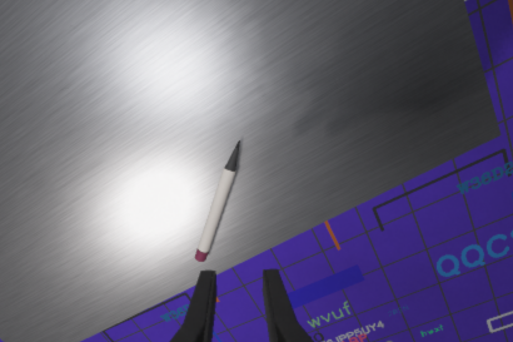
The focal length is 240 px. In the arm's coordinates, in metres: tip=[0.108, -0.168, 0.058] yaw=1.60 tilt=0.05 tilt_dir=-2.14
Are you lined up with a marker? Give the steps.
Marker: pixel (217, 206)
Going straight down, the gripper lands at: (243, 188)
Error right in the picture ≈ -0.023 m
Error up in the picture ≈ -0.012 m
Picture right, in the arm's axes = (cos(yaw), sin(yaw)) = (cos(1.60), sin(1.60)) = (-0.029, 1.000)
Picture up, in the arm's axes = (-sin(yaw), cos(yaw)) = (-1.000, -0.029)
Move = error right × picture right + error up × picture up = -0.023 × (-0.029, 1.000) + (-0.012) × (-1.000, -0.029) = (0.013, -0.023) m
Goal = tip + move = (0.108, -0.168) + (0.013, -0.023) = (0.121, -0.191) m
Distance to move = √(0.013² + (-0.023)²) = 0.026 m
Lined up (within 0.02 m)? 0.026 ≥ 0.02, so no
